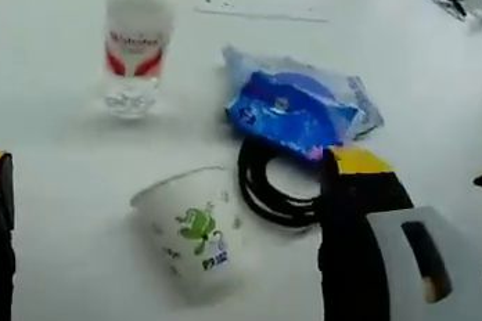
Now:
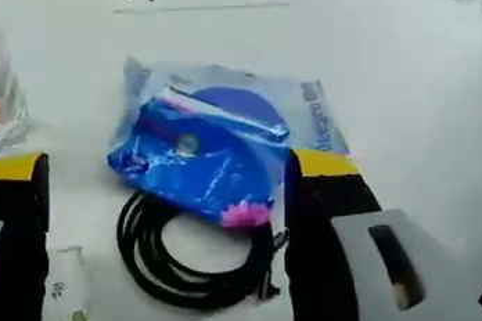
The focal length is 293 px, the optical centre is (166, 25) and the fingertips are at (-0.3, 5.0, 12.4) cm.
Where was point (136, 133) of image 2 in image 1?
[244, 95]
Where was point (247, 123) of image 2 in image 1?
[318, 94]
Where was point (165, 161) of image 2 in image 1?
[266, 115]
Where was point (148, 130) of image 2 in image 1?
[252, 93]
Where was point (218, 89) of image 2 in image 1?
[290, 73]
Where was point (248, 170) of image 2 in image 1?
[321, 125]
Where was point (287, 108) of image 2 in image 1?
[339, 92]
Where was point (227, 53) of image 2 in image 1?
[293, 50]
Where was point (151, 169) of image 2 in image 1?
[258, 120]
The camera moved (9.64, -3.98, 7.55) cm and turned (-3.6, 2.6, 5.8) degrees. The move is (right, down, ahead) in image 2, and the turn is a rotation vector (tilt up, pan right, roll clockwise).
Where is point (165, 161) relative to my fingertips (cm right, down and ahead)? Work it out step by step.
In image 1: (266, 115)
Lens distortion: too large to triangulate
Depth by eye ≈ 20.4 cm
Right of the camera ≈ -0.1 cm
Down from the camera ≈ 10.2 cm
From the fingertips = (right, down, depth) − fingertips = (-0.1, 10.2, 20.4) − (-0.3, 5.0, 12.4) = (0.2, 5.2, 8.0) cm
Would the fingertips close on that exact spot? no
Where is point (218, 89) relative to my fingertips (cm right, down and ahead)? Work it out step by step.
In image 1: (290, 73)
Lens distortion: too large to triangulate
Depth by eye ≈ 28.8 cm
Right of the camera = (x − centre x) × depth / focal length = (218 − 166) × 28.8 / 293 = 5.1 cm
Down from the camera = (y − centre y) × depth / focal length = (89 − 25) × 28.8 / 293 = 6.3 cm
From the fingertips = (right, down, depth) − fingertips = (5.1, 6.3, 28.8) − (-0.3, 5.0, 12.4) = (5.4, 1.3, 16.4) cm
Would the fingertips close on that exact spot? no
